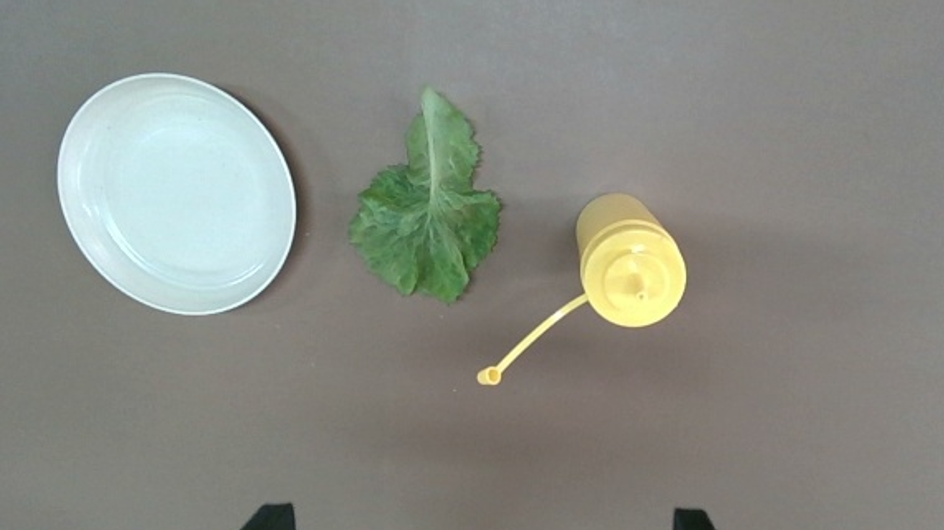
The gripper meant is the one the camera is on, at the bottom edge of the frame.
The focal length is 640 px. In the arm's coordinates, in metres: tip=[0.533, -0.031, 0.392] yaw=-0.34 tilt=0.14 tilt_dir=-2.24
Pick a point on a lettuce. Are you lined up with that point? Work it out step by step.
Lettuce: at (429, 215)
Going straight down, the gripper lands at: (536, 248)
Error right in the image ≈ -0.087 m
Error up in the image ≈ 0.032 m
Image right, in the arm's axes = (cos(yaw), sin(yaw)) = (cos(-0.34), sin(-0.34)) = (0.943, -0.333)
Image up, in the arm's axes = (-sin(yaw), cos(yaw)) = (0.333, 0.943)
Move = error right * image right + error up * image up = -0.087 * (0.943, -0.333) + 0.032 * (0.333, 0.943) = (-0.071, 0.059) m
Target = tip + move = (0.533, -0.031) + (-0.071, 0.059) = (0.462, 0.028) m
Length of the move = sqrt((-0.071)^2 + 0.059^2) = 0.092 m
Lined up (within 0.02 m)? 0.092 >= 0.02, so no
